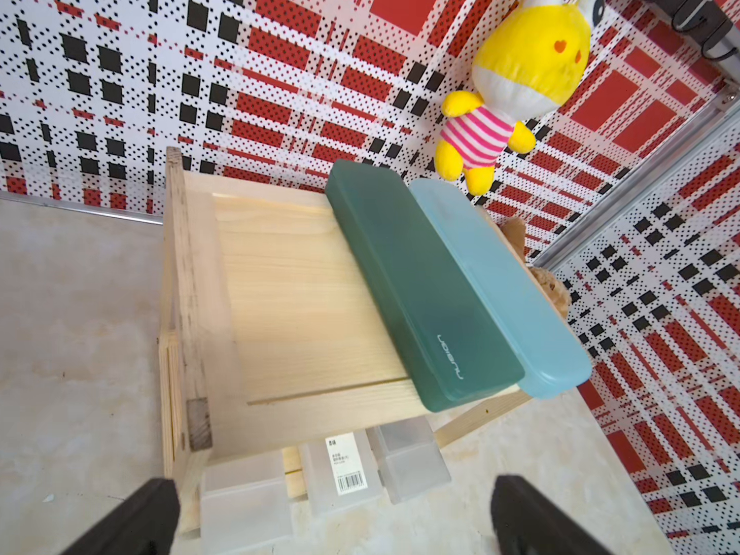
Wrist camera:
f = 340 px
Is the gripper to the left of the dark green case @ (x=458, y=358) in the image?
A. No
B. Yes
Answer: B
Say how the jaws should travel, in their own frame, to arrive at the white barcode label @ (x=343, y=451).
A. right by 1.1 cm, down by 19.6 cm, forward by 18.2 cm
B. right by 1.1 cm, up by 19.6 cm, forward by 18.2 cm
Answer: A
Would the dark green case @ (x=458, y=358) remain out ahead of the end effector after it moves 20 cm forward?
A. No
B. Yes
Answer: A
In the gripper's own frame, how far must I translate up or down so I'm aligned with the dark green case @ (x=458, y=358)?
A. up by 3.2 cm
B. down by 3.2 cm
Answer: B
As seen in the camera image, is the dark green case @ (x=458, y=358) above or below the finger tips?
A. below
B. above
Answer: B
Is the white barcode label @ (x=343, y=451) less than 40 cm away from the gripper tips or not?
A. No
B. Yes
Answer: B
